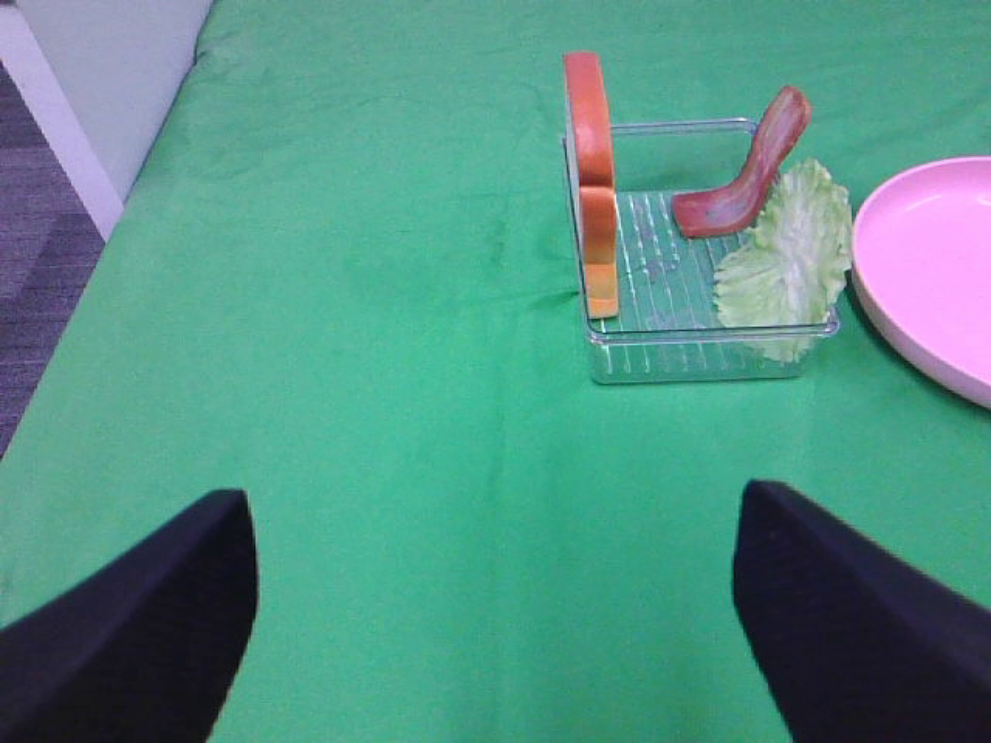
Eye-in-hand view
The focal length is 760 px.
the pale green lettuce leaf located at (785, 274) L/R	Right
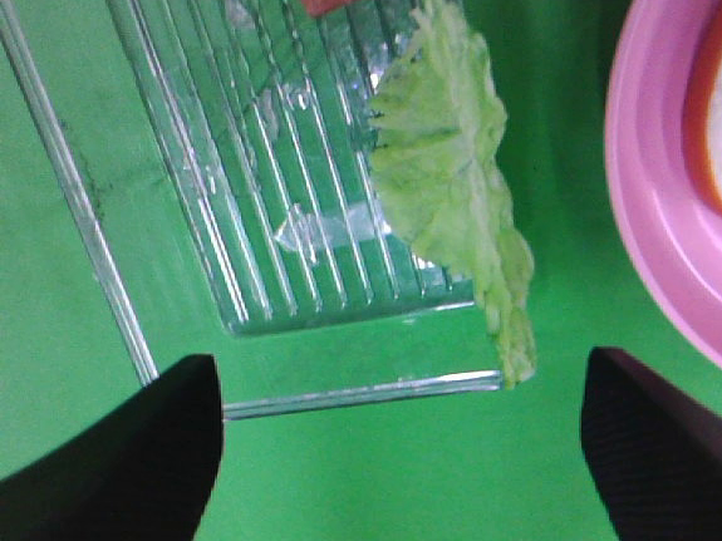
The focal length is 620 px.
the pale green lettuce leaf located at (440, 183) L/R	Right
